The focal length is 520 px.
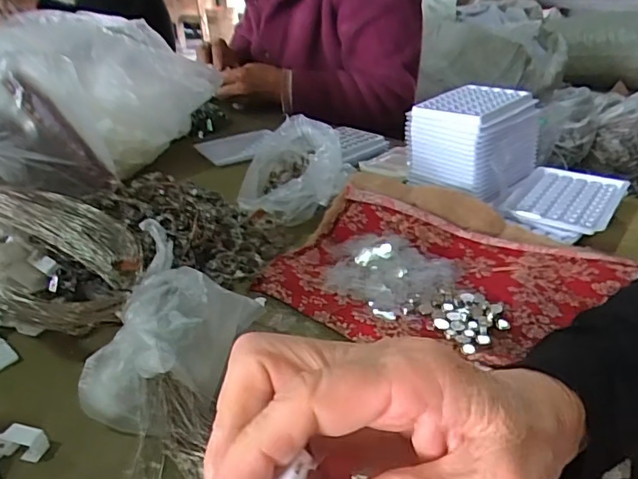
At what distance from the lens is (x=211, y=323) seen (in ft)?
1.148

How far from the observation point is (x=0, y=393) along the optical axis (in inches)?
14.71

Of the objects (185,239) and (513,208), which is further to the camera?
(513,208)

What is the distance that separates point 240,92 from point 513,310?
28.04 inches

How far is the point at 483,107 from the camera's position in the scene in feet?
1.840

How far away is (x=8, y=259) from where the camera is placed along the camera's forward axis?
1.436 ft

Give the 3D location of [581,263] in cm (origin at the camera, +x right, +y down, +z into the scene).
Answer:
(23.0, 2.1, 45.6)

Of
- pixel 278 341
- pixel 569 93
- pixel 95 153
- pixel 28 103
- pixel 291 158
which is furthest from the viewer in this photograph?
pixel 569 93

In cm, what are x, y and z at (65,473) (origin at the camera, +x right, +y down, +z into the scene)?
(-15.1, 14.0, 30.9)

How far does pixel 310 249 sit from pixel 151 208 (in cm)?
15.7

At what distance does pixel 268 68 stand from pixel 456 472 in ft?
2.936

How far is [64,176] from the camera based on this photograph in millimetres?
487

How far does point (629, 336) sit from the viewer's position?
9.65 inches

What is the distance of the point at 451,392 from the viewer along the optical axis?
6.40 inches

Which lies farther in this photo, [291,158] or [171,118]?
[171,118]

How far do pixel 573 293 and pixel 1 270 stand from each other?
1.549 feet

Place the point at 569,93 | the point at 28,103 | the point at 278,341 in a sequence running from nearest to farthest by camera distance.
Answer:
the point at 278,341, the point at 28,103, the point at 569,93

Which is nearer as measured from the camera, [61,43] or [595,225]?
[595,225]

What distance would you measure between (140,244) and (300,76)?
0.603 meters

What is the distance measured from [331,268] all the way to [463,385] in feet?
1.041

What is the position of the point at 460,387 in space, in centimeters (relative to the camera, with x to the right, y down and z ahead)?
(4.4, 4.7, 16.4)

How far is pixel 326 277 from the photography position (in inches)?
18.29

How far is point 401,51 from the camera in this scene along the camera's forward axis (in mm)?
976
